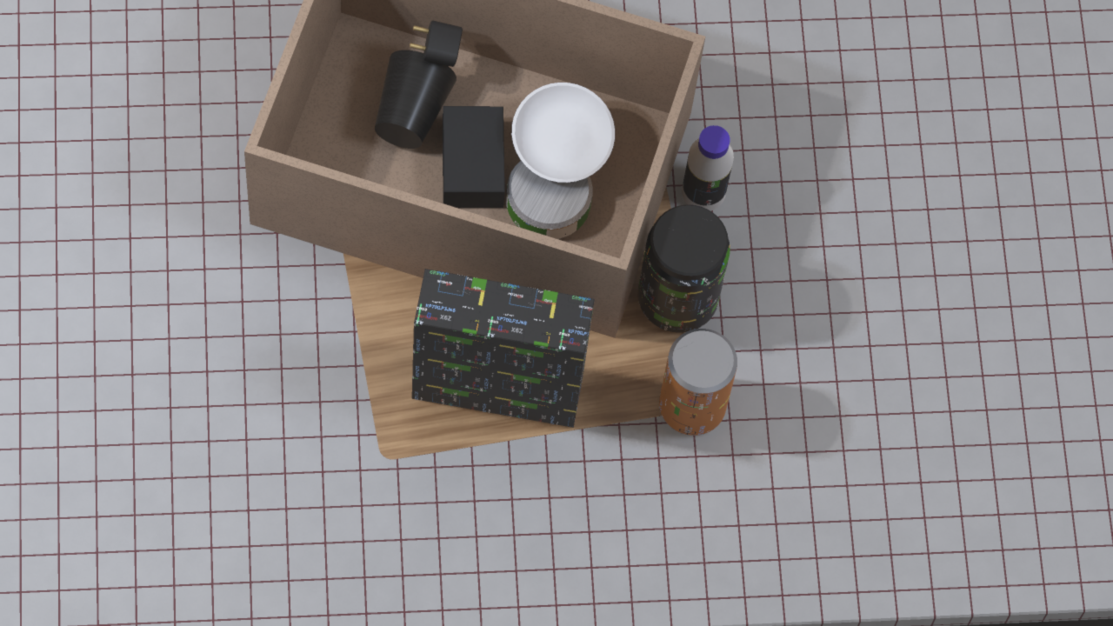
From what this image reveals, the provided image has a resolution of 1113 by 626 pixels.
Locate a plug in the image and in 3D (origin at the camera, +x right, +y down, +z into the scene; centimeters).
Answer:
(440, 43), at (-11.5, -26.6, 349.2)

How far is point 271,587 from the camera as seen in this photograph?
132.62 inches

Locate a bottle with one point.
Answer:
[708,169]

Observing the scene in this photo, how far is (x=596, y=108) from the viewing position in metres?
3.513

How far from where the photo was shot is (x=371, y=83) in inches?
140.68

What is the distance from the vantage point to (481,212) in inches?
138.76

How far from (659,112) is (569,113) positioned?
0.352 feet

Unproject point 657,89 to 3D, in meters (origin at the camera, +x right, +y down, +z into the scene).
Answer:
(0.101, -0.223, 3.538)

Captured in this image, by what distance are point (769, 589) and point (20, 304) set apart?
2.566 feet

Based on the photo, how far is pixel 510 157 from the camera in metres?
3.549

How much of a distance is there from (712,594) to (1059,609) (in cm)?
33.4

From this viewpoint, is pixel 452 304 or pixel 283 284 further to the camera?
pixel 283 284

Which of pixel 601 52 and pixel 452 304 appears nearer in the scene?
pixel 452 304

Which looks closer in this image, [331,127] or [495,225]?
[495,225]

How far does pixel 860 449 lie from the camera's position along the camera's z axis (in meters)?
3.451

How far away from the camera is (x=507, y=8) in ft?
11.416

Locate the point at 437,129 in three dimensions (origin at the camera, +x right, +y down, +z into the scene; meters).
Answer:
(-0.119, -0.184, 3.557)

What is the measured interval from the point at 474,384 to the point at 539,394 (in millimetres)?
63

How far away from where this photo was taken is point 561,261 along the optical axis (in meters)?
3.355
